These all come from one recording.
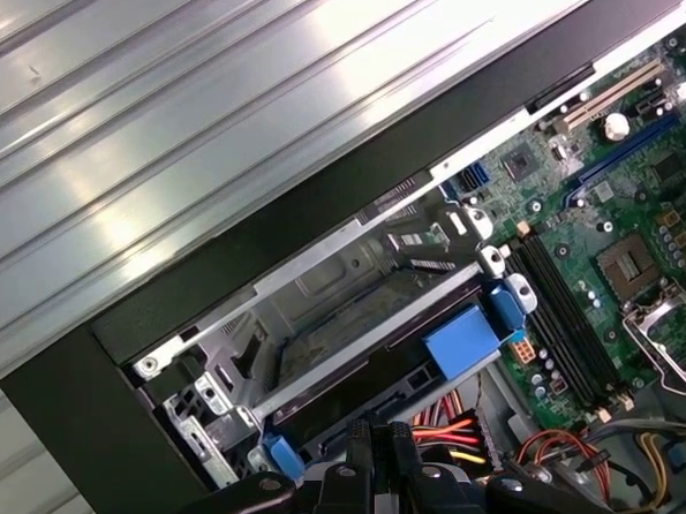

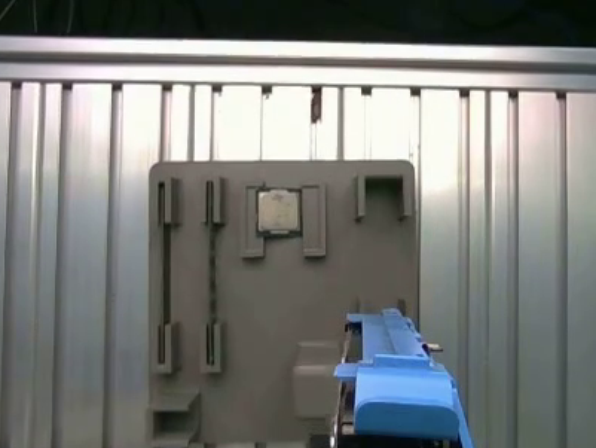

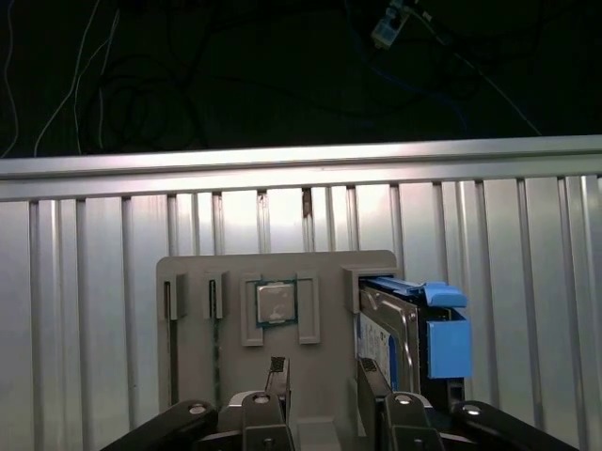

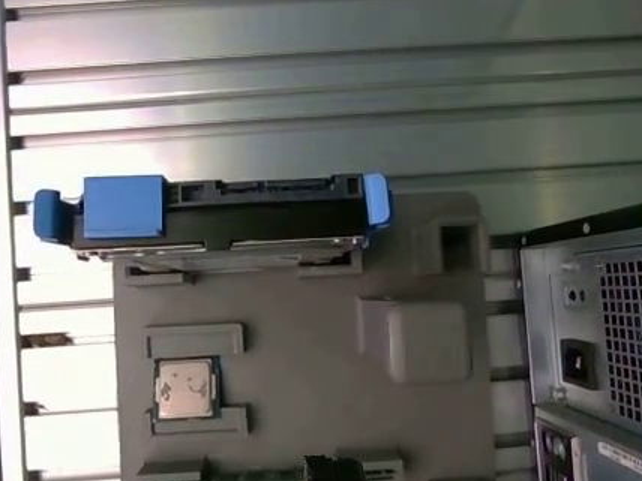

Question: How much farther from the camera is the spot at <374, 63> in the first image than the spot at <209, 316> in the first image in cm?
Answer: 17.4 cm.

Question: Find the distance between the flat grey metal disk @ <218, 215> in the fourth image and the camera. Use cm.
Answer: 20.0 cm.

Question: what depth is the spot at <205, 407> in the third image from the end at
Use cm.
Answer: 45.8 cm.

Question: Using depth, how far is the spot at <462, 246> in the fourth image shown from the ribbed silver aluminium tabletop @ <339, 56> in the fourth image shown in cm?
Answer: 13.8 cm.

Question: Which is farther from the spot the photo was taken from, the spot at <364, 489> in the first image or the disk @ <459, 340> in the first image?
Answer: The disk @ <459, 340> in the first image.

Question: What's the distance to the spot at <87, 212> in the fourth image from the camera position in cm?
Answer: 19.1 cm.

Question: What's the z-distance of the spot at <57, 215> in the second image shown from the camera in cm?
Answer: 48.0 cm.

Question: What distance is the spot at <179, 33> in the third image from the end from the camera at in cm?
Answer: 132.1 cm.

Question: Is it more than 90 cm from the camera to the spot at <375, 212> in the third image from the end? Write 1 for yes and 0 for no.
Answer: 0

